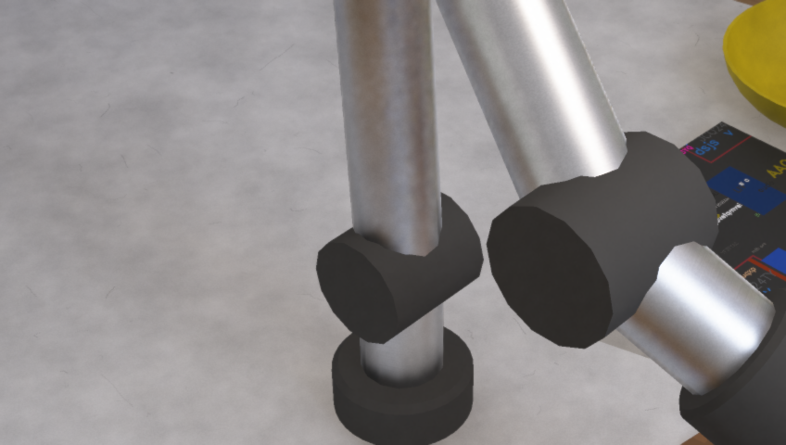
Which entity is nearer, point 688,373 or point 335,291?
point 688,373

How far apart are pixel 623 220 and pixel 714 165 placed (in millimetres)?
519

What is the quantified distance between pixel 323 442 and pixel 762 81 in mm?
487

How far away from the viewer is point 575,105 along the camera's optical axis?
61.2 cm

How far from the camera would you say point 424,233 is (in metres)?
0.829

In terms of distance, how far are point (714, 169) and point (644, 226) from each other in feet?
1.671

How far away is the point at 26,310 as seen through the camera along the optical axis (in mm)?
1007

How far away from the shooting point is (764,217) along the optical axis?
1.041 metres

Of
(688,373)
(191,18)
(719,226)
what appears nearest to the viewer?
(688,373)

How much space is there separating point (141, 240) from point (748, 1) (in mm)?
2072

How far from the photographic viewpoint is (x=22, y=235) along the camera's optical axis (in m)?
1.070

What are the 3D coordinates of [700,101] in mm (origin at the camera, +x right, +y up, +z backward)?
(234, 92, -1184)

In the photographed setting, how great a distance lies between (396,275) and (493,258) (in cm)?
20.6

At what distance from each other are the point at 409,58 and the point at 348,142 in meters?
0.064

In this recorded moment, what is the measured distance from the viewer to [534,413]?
0.922m

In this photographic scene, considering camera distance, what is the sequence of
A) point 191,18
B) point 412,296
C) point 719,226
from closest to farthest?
point 412,296 → point 719,226 → point 191,18

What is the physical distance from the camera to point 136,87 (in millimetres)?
1217

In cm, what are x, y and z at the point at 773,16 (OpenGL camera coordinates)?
(29.6, 16.1, -121.0)

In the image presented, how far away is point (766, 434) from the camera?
1.977ft

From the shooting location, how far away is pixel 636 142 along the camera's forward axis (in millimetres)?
622

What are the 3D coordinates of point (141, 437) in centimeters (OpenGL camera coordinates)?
(-14.8, -12.6, -91.3)

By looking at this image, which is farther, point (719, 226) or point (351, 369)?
point (719, 226)

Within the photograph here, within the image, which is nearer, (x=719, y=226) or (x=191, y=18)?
(x=719, y=226)
